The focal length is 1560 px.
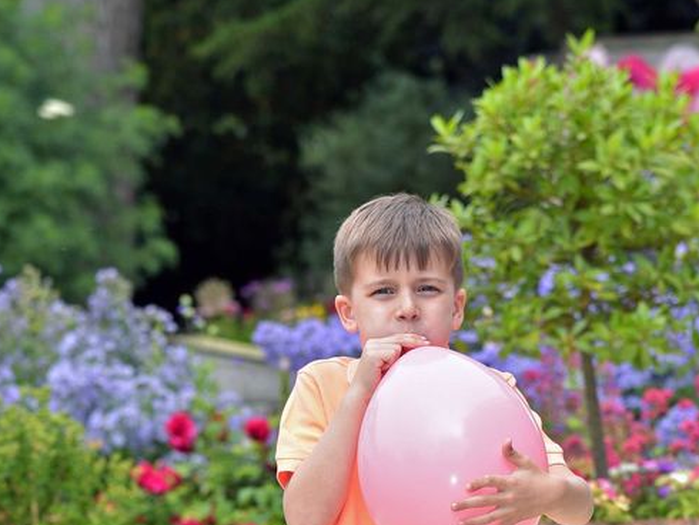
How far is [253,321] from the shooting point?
12.2m

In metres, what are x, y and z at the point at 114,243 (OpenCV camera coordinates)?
(-1.64, -0.13, 10.89)

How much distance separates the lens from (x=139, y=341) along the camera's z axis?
22.1ft

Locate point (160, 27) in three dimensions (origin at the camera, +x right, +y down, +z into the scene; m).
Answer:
(-2.00, -2.48, 16.44)

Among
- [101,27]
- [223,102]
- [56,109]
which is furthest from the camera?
[223,102]

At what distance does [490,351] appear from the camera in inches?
232

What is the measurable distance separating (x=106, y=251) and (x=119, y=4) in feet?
8.15

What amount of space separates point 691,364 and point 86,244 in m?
6.07

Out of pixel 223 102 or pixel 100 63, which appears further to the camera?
pixel 223 102

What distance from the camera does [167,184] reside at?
17214 mm

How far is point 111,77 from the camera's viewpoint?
36.6 ft

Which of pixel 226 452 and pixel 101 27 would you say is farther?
pixel 101 27

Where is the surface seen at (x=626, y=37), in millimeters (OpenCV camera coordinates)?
(2327, -1884, 13096)

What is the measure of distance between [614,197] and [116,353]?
10.2 ft

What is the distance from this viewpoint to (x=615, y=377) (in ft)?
19.6

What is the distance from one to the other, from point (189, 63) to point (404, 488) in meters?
14.7

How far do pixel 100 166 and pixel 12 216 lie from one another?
893 mm

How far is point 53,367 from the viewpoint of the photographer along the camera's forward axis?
6.48 meters

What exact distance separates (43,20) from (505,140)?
6.92 metres

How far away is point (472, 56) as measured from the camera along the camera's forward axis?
13.3 m

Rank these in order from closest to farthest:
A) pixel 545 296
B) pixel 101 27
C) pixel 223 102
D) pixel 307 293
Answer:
1. pixel 545 296
2. pixel 101 27
3. pixel 307 293
4. pixel 223 102

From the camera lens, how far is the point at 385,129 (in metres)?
14.1

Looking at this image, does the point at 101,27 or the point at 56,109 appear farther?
the point at 101,27
